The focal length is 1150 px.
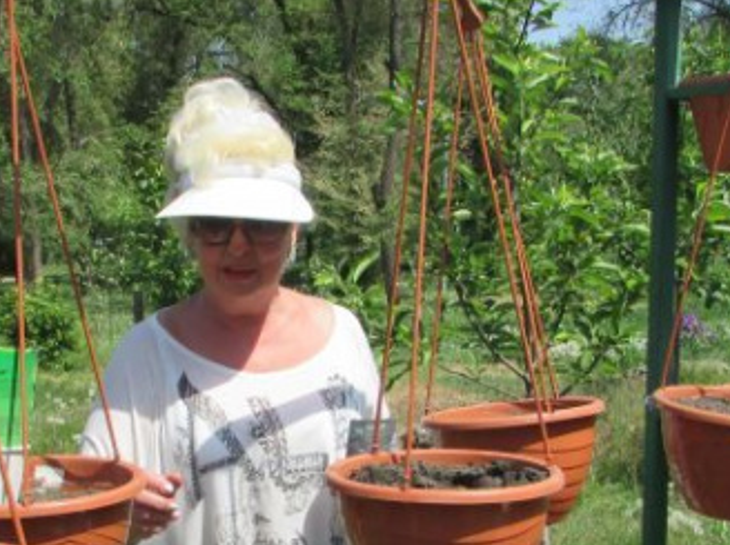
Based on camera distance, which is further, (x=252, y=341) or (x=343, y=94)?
(x=343, y=94)

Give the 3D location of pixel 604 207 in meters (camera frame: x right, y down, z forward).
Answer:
(0.70, -0.18, 3.51)

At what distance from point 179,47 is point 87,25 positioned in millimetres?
6591

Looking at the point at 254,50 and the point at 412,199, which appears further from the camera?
the point at 254,50

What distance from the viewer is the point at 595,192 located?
350 cm

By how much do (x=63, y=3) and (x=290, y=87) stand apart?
5531 mm

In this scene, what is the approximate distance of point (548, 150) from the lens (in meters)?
3.65

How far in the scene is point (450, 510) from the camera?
1373 millimetres

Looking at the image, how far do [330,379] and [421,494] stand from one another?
68 cm

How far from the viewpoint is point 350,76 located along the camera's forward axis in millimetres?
18728

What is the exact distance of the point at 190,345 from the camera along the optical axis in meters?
1.97

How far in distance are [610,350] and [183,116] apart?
2048mm

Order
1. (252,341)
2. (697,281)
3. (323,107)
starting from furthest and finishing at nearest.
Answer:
(323,107), (697,281), (252,341)

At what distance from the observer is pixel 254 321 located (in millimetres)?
2038

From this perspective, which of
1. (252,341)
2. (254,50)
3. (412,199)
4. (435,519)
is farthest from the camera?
(254,50)

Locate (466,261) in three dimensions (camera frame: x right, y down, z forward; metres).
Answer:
(0.29, -0.03, 3.41)

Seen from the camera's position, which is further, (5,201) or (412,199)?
(5,201)

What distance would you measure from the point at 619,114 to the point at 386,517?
839 centimetres

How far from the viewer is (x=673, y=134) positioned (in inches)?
95.7

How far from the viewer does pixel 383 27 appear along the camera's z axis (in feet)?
66.1

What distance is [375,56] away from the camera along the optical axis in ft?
67.0

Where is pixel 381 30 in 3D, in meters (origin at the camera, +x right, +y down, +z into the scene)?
(0.25, -4.10, 20.22)

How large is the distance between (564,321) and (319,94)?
16.1 metres
